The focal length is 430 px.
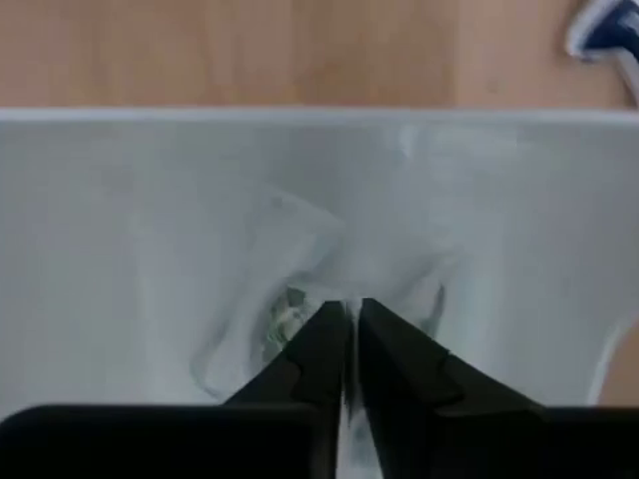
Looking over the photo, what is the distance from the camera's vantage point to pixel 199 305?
0.491 ft

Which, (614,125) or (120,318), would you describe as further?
(120,318)

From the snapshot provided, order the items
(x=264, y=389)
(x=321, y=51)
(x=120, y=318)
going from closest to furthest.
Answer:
(x=264, y=389) → (x=321, y=51) → (x=120, y=318)

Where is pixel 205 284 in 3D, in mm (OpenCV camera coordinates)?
(-39, 15, 147)

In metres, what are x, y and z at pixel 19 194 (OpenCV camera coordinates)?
(-0.099, -0.015, 0.138)

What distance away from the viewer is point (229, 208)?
13.8cm

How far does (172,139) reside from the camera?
13.1cm

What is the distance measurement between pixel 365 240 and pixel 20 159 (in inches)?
4.50

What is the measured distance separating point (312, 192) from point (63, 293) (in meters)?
0.096

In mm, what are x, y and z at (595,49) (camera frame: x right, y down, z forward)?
(78, -53, 122)

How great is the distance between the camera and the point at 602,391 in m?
0.161

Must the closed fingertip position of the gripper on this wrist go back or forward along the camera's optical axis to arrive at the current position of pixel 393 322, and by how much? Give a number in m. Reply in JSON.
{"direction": "back", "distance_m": 0.021}

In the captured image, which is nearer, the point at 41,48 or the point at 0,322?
the point at 41,48

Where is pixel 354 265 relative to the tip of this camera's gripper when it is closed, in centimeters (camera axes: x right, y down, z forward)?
(0.5, -1.0, 3.5)

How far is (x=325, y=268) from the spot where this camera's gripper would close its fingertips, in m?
0.037

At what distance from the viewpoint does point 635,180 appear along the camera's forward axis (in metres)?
0.136

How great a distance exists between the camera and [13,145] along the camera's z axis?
13.2 centimetres

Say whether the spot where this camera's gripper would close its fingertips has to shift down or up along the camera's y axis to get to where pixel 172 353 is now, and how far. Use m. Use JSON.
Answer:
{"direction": "down", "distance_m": 0.023}

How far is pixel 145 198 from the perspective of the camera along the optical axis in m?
0.137

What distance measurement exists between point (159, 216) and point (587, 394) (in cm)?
16.8

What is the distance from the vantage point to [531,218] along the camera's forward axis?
140 millimetres

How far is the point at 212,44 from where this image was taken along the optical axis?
0.404 feet

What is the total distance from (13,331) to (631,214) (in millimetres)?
218

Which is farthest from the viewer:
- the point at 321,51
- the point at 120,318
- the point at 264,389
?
the point at 120,318

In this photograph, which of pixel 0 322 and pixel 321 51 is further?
pixel 0 322

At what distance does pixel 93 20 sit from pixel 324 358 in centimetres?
11.7

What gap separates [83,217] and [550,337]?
16.7cm
